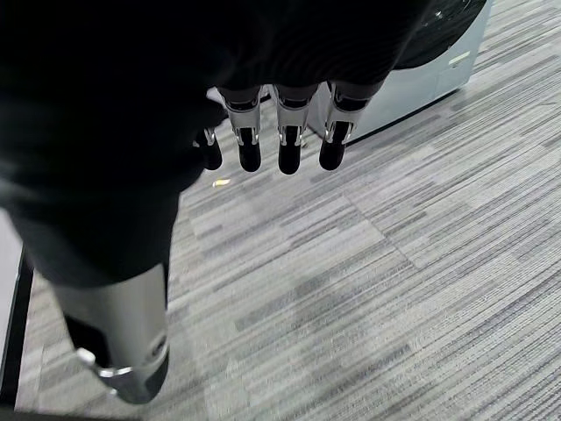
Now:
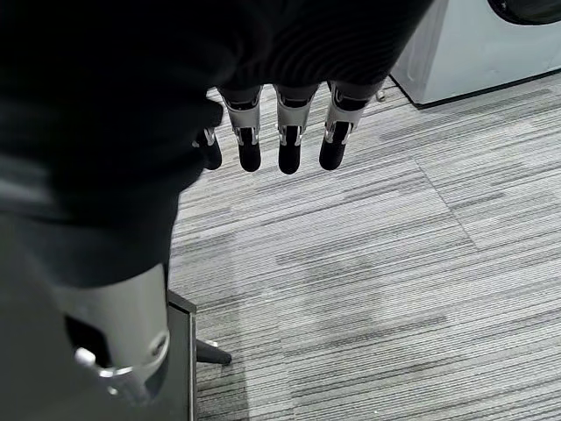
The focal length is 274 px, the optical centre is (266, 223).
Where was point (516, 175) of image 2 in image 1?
[432, 194]
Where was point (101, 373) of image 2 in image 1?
on the gripper
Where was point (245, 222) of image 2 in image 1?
[197, 291]
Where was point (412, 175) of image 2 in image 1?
[346, 211]
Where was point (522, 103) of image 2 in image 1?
[421, 130]
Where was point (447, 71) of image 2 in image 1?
hidden
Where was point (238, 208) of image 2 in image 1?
[187, 277]
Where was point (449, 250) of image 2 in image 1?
[394, 276]
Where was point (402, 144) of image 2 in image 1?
[331, 183]
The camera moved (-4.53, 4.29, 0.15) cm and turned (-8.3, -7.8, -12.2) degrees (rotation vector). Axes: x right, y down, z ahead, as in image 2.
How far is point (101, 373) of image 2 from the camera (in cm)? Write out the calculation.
Match in image 1: it moves with the camera, so can't triangulate
Depth ≈ 6.8 cm
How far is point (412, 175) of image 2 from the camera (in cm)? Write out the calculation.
Match in image 1: (346, 211)
Lens distortion: small
With the camera's turn undone = (346, 211) rotated by (8.3, 7.8, 12.2) degrees = (395, 192)
Parallax in x = 395 - 412 = -17 px
Pixels from centre = 395 - 266 = 129 px
Depth = (focal length · move right - pixels from centre · move ahead) / parallax = (274 · (-4.53) - 129 · 0.15) / (-17) = (-1241.22 - 19.35) / (-17) = -1260.57 / (-17) = 74.2 cm
